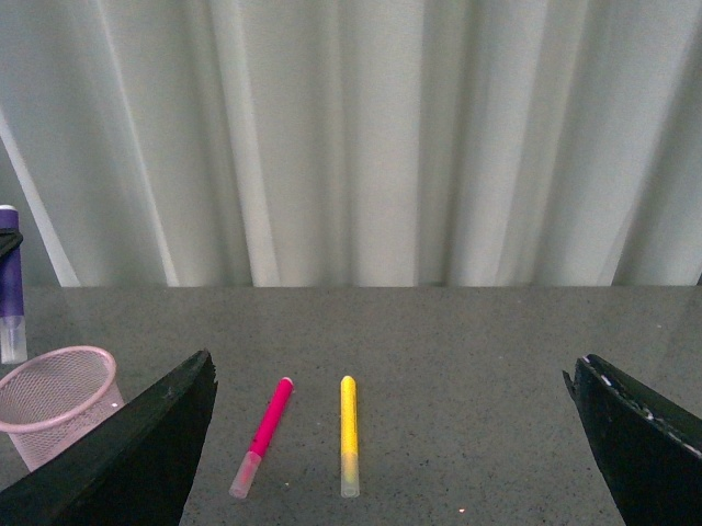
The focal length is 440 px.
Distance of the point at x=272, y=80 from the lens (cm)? ~50.9 cm
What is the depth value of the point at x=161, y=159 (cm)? ~55.8 cm
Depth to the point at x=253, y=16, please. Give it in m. ~0.469 m
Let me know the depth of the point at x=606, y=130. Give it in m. ~0.553 m
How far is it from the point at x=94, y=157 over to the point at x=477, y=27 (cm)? ~52.2 cm
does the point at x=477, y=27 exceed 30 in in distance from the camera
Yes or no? no
